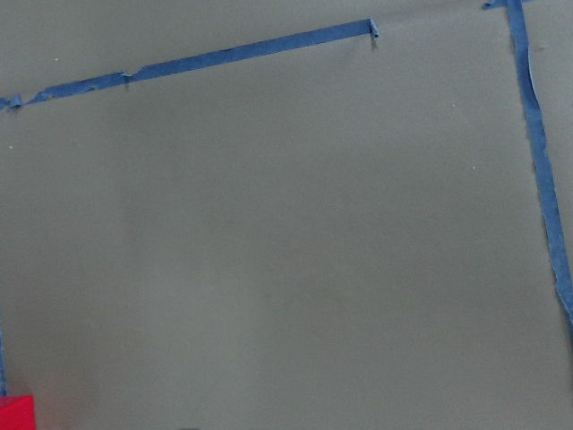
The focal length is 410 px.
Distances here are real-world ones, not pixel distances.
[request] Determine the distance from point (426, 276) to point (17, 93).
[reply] 334 millimetres.
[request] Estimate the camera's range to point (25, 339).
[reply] 310 millimetres.
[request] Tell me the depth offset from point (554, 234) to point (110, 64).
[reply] 52 millimetres.
